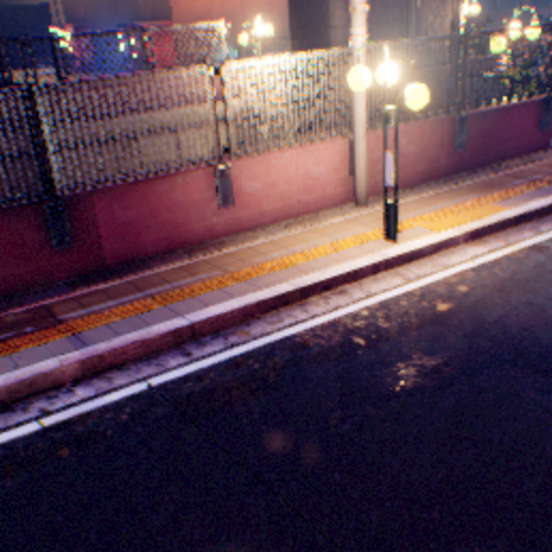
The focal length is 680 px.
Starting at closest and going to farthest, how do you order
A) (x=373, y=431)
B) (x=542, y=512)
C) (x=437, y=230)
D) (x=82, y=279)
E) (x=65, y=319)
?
(x=542, y=512) → (x=373, y=431) → (x=65, y=319) → (x=82, y=279) → (x=437, y=230)

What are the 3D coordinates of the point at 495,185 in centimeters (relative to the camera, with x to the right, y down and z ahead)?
(365, -142, 1145)

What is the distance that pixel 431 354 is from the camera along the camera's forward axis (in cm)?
660

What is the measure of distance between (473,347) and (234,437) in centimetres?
264

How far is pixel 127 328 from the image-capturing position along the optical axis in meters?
7.19

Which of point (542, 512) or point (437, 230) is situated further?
point (437, 230)

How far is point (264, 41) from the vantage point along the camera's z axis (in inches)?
1113

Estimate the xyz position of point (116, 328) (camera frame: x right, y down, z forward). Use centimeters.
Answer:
(-165, 60, 721)

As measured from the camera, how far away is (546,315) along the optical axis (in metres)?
7.21

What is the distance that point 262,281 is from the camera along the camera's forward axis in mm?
8168

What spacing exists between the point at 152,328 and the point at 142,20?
26191mm

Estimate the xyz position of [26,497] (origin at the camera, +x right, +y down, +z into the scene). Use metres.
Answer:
(-1.85, 1.68, 5.00)

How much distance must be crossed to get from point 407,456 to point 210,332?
2940 mm

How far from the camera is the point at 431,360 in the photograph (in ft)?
21.3

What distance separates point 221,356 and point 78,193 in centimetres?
299

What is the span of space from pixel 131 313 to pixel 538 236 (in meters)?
5.70

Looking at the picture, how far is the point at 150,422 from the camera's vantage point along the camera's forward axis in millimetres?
5833

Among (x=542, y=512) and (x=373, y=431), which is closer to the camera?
(x=542, y=512)

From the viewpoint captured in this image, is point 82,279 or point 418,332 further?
point 82,279

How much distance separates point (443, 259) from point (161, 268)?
3646 millimetres

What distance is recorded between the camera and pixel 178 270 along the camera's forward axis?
8.72 meters

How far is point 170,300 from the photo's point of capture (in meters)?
7.81

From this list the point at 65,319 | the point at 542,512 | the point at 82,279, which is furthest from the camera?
the point at 82,279
